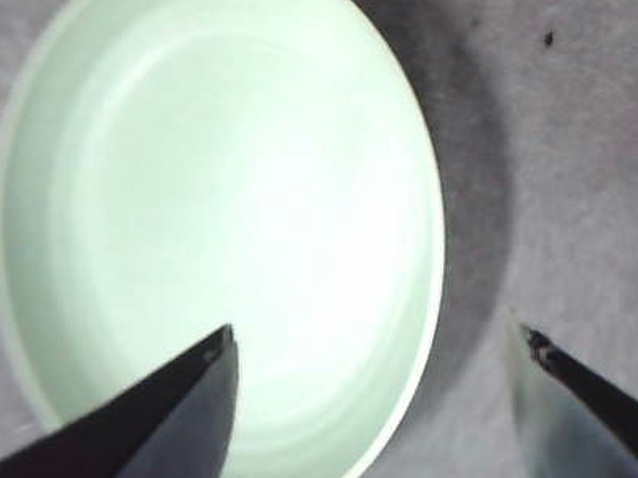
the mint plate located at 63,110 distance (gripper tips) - 201 mm
